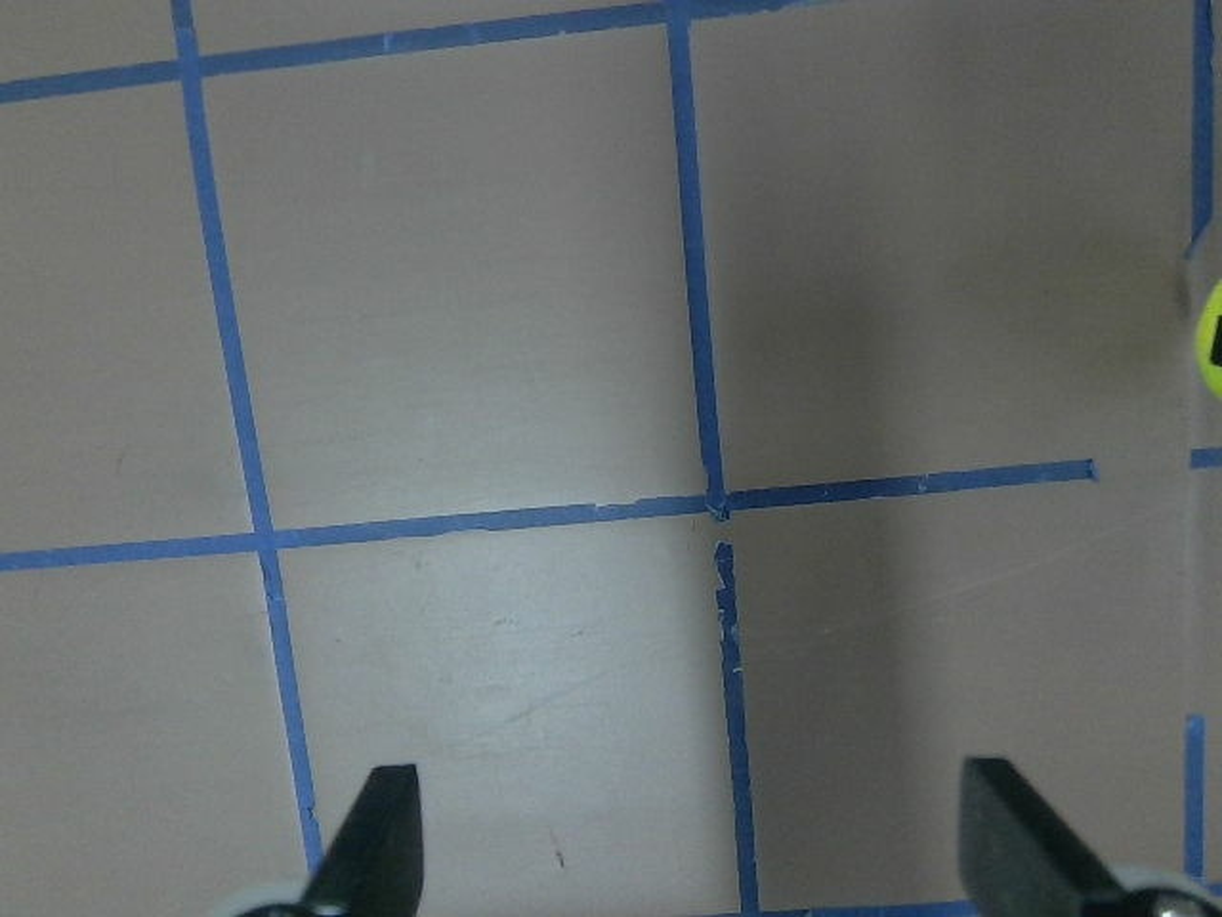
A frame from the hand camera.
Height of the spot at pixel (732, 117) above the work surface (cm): 0
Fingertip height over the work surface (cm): 30
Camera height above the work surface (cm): 45
